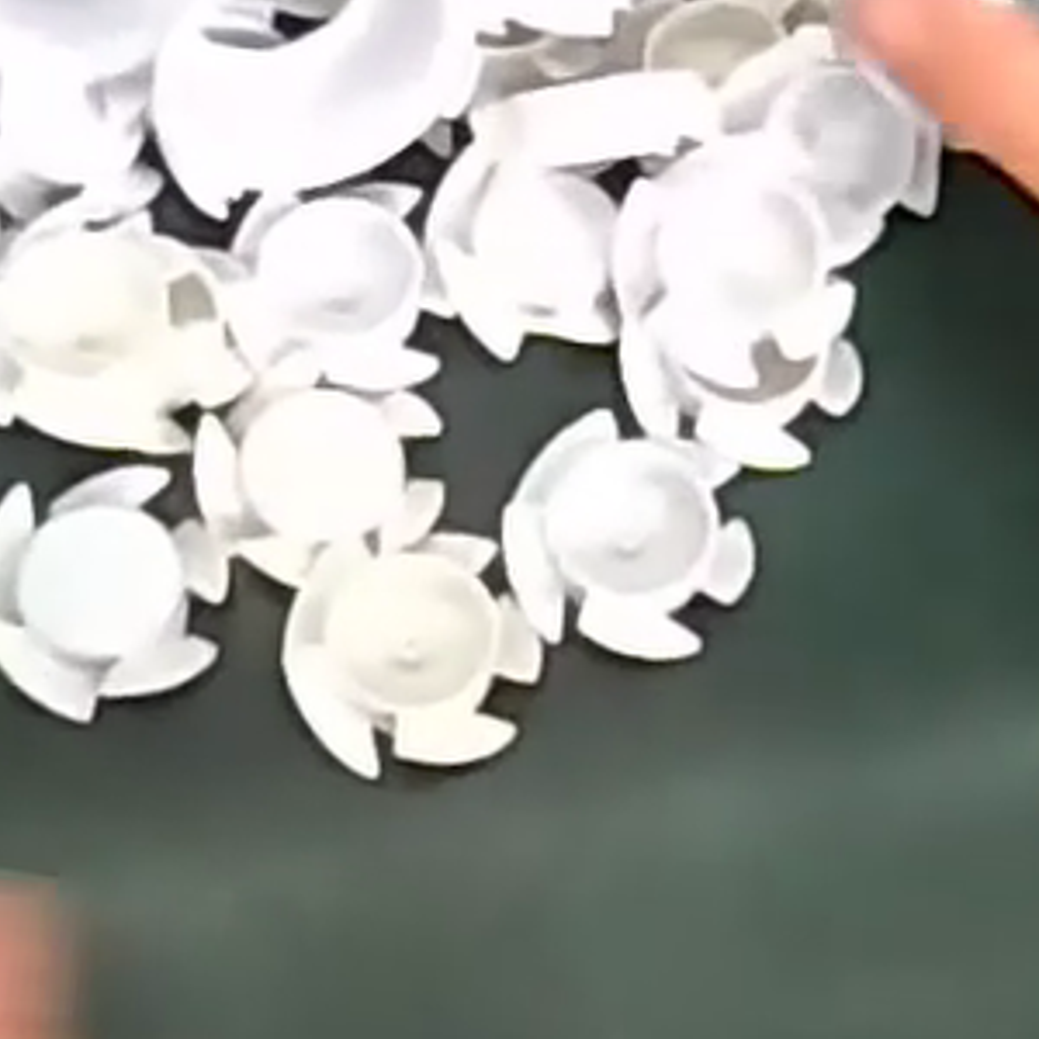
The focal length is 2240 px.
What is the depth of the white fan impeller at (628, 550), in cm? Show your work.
Opposite edges: (500, 542), (755, 542)
Physical size: about 4.3 cm
Size in the image = 755 - 500 = 255 px
Distance = focal length * physical size / size in the image = 2240 * 4.3 / 255 = 37.8 cm
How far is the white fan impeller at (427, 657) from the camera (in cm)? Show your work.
Opposite edges: (281, 657), (543, 657)
Physical size: about 4.3 cm
Size in the image = 543 - 281 = 262 px
Distance = focal length * physical size / size in the image = 2240 * 4.3 / 262 = 36.8 cm
